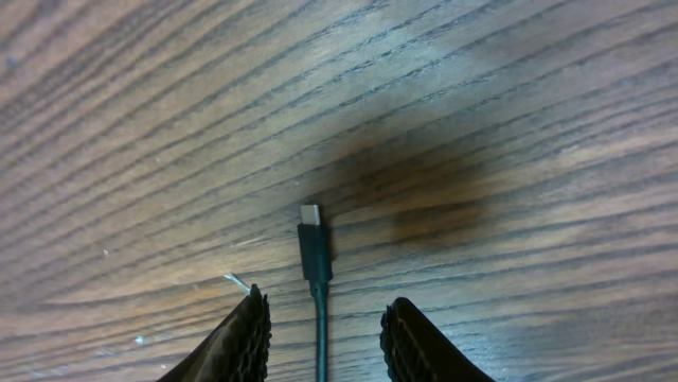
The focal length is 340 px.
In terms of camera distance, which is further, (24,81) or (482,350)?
(24,81)

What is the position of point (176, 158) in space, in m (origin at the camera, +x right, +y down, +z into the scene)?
(-0.063, -0.012, 0.135)

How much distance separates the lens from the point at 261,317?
8.4 cm

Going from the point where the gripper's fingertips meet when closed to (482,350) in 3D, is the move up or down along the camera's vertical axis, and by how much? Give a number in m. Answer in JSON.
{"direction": "down", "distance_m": 0.023}

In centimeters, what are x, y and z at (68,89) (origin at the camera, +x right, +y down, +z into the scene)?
(-11.0, -4.1, 13.9)

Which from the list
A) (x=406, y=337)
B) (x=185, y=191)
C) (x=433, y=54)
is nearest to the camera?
(x=406, y=337)

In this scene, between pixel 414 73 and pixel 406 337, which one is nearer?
pixel 406 337

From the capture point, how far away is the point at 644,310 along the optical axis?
110 millimetres

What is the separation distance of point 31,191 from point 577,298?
0.730 ft

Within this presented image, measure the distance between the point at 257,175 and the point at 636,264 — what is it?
13.0 centimetres

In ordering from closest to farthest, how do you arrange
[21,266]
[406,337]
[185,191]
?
[406,337], [185,191], [21,266]

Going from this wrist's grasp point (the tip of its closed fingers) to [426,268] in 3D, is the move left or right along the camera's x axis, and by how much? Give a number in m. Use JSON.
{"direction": "right", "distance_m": 0.032}

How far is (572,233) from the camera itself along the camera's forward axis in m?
0.11

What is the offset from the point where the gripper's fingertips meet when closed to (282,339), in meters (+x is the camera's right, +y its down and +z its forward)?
(-0.021, 0.025, 0.043)

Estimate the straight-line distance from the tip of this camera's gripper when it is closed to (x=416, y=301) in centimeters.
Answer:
4.3

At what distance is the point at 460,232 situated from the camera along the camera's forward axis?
0.12m

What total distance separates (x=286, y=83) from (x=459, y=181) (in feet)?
0.23

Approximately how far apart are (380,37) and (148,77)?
0.293ft

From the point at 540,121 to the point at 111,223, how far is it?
16.8cm

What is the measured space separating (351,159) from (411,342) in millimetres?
65

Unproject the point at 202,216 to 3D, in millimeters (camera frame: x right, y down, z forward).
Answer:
(-53, 11, 136)

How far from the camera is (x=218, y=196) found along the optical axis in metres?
0.13

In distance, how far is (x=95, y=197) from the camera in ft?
0.47

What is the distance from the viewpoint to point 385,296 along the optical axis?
127 millimetres

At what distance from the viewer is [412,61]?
0.11m

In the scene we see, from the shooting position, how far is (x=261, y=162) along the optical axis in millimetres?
128

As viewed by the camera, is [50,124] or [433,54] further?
[50,124]
